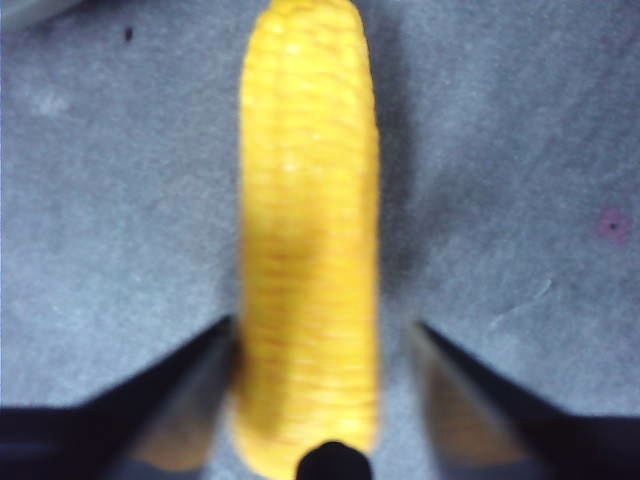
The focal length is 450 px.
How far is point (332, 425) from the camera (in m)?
0.11
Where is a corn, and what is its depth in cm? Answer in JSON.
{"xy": [308, 240], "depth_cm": 10.8}
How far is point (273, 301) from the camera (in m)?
0.11
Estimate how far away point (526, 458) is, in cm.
7.3
